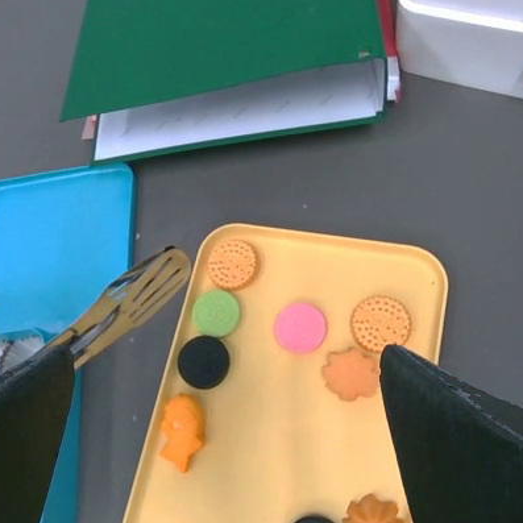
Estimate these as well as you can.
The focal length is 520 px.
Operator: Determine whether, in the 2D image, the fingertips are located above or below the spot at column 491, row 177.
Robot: below
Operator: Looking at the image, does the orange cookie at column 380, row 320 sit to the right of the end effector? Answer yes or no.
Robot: yes
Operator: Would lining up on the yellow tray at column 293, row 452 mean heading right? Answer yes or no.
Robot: yes
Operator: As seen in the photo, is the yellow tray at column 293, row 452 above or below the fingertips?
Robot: below
